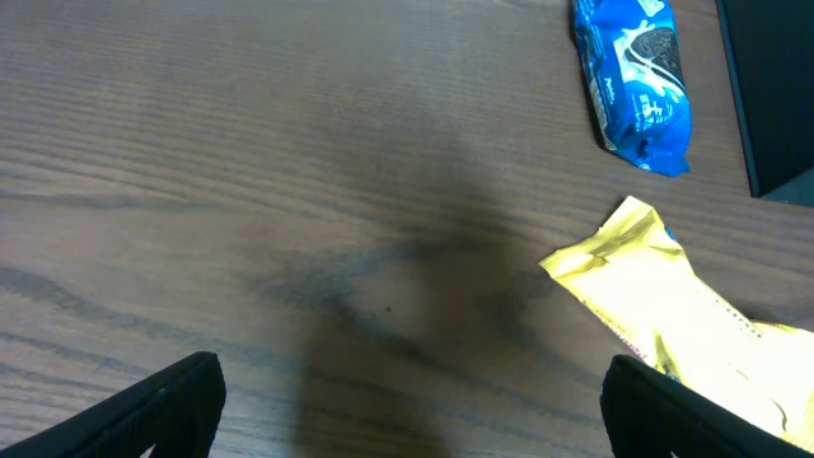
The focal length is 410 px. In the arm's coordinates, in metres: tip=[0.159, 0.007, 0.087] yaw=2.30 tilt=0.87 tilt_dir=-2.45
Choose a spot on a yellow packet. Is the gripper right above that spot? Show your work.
Yellow packet: at (735, 358)
Going straight down, the gripper lands at: (398, 393)
Error right in the image: about 0.137 m
Error up in the image: about 0.013 m
Image right, in the arm's axes = (cos(yaw), sin(yaw)) = (cos(2.30), sin(2.30)) = (-0.666, 0.746)
Image up, in the arm's axes = (-sin(yaw), cos(yaw)) = (-0.746, -0.666)
Move = error right * image right + error up * image up = 0.137 * (-0.666, 0.746) + 0.013 * (-0.746, -0.666) = (-0.101, 0.094) m
Goal = tip + move = (0.159, 0.007) + (-0.101, 0.094) = (0.058, 0.101) m
Distance to move = sqrt((-0.101)^2 + 0.094^2) = 0.138 m
Lined up (within 0.02 m)? 0.138 >= 0.02, so no
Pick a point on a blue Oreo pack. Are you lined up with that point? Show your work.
Blue Oreo pack: at (626, 27)
Going straight down, the gripper lands at: (398, 393)
Error right in the image: about 0.127 m
Error up in the image: about 0.195 m
Image right, in the arm's axes = (cos(yaw), sin(yaw)) = (cos(2.30), sin(2.30)) = (-0.666, 0.746)
Image up, in the arm's axes = (-sin(yaw), cos(yaw)) = (-0.746, -0.666)
Move = error right * image right + error up * image up = 0.127 * (-0.666, 0.746) + 0.195 * (-0.746, -0.666) = (-0.230, -0.035) m
Goal = tip + move = (0.159, 0.007) + (-0.230, -0.035) = (-0.071, -0.028) m
Distance to move = sqrt((-0.230)^2 + (-0.035)^2) = 0.233 m
Lined up (within 0.02 m)? 0.233 >= 0.02, so no
